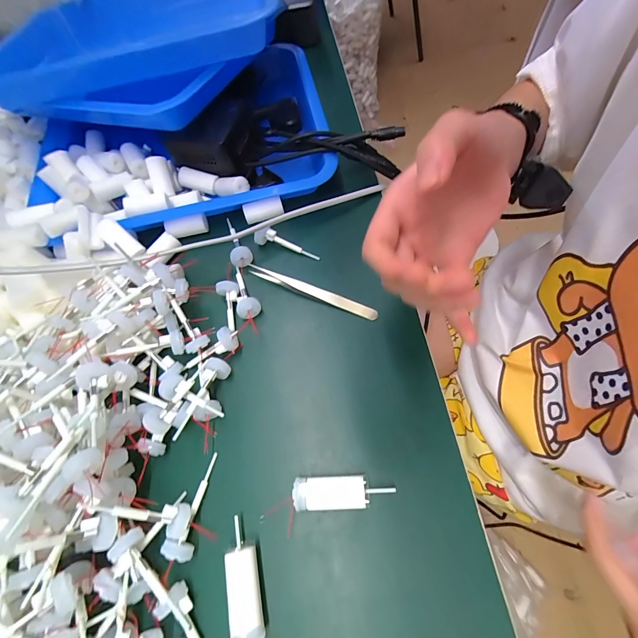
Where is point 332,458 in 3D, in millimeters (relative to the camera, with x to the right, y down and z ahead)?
(10, 107, 244)

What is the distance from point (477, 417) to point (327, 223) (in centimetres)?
29.8

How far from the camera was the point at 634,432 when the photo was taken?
0.225 metres

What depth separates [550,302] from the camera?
31.0 cm

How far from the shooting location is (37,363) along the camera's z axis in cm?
22.6

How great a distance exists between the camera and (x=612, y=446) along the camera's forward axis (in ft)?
0.812

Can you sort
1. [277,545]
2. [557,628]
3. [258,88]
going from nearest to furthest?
[277,545], [258,88], [557,628]

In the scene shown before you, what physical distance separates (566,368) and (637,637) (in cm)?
19.1

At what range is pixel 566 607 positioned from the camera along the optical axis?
768 millimetres

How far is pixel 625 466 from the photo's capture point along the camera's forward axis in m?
0.240

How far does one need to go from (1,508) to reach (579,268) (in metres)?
0.434

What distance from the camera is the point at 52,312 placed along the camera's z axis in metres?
0.280

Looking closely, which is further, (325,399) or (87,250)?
(87,250)

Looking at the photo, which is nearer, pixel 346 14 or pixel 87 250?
pixel 87 250

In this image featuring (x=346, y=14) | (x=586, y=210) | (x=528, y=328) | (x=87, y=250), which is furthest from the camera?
(x=346, y=14)

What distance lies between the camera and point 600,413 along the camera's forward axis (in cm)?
26.4

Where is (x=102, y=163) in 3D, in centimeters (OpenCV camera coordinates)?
(-23.6, -17.0, 34.9)

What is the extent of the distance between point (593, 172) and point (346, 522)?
0.325 metres

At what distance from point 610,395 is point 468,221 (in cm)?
19.1

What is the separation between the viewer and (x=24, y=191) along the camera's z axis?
0.350 meters

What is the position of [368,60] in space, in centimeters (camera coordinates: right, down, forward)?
(22.6, -117.2, 145.0)

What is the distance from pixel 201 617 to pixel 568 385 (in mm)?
353
